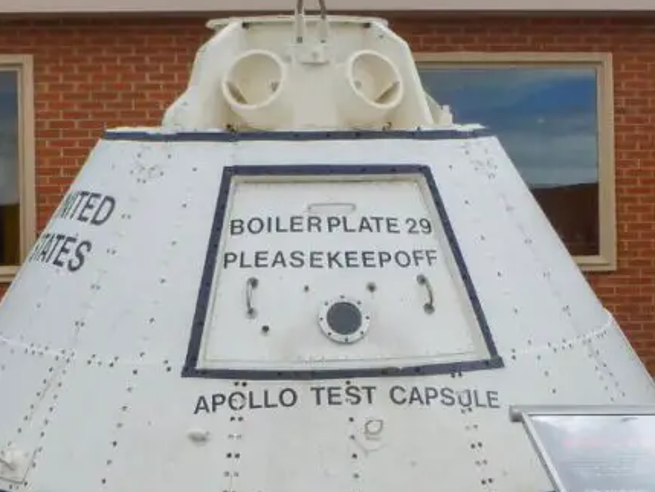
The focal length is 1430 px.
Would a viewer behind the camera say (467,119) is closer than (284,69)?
No

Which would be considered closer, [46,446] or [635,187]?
[46,446]

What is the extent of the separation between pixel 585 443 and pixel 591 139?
484 cm

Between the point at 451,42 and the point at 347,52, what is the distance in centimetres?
280

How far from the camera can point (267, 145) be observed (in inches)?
221

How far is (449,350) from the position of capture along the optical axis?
5.33 m

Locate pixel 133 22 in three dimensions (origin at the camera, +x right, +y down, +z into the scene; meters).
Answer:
(-1.16, -1.34, 8.62)

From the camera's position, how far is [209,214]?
5544 mm

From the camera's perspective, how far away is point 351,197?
554cm

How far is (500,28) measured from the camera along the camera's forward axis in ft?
28.5

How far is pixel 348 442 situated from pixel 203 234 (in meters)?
1.01

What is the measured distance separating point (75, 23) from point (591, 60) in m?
3.13

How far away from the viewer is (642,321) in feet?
28.9

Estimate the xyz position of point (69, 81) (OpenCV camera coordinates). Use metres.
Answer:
(-1.54, -0.98, 8.64)

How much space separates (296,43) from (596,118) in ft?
11.2

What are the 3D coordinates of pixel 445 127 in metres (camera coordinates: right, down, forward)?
(0.48, -0.49, 5.87)

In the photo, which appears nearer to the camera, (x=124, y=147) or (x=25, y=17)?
(x=124, y=147)

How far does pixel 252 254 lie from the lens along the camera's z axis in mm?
5417

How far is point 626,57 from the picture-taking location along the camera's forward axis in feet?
28.8

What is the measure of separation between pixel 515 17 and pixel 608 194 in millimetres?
1241

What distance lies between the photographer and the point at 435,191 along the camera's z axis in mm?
5635
